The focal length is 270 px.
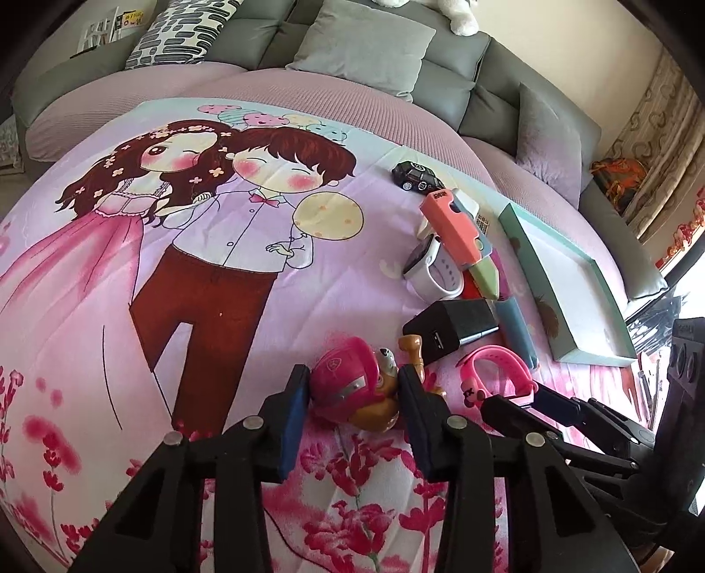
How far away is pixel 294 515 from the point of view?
0.312 ft

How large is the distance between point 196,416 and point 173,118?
357 millimetres

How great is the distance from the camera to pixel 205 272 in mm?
152

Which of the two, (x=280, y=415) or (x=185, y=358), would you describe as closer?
(x=280, y=415)

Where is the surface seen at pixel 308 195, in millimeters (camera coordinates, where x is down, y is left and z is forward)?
(-97, 39, 226)

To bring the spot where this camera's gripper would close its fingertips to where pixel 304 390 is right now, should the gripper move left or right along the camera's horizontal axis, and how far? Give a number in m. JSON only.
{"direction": "left", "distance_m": 0.019}

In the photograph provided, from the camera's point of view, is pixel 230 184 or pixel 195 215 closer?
pixel 195 215

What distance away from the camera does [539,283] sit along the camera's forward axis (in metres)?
0.253

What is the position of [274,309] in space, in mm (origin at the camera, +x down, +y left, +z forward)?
(3, 45, 155)

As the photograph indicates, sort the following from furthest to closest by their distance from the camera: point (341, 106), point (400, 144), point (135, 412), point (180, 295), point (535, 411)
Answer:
1. point (341, 106)
2. point (400, 144)
3. point (535, 411)
4. point (180, 295)
5. point (135, 412)

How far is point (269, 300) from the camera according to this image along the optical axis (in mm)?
157

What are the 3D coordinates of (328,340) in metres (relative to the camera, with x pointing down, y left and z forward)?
(0.021, 0.014, 0.156)

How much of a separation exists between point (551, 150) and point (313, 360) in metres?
1.116

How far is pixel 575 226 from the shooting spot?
590 mm

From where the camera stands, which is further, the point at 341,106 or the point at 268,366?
the point at 341,106

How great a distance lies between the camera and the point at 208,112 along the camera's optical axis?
0.868ft

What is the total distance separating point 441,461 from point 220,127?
0.357m

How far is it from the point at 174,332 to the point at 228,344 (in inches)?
1.30

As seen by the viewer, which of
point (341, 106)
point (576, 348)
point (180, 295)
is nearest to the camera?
point (180, 295)

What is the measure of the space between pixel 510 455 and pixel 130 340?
0.178 meters

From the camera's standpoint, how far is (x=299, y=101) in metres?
0.406

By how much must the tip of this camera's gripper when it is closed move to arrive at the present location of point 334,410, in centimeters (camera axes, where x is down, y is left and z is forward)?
(0.9, 0.7, -2.6)

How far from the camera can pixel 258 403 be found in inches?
4.84

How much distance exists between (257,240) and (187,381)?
10.7 cm

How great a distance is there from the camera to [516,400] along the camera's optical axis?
145 millimetres

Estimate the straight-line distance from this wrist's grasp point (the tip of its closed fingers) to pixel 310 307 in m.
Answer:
0.053

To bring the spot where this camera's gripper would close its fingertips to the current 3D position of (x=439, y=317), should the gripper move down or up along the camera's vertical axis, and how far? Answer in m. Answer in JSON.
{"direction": "up", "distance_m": 0.027}
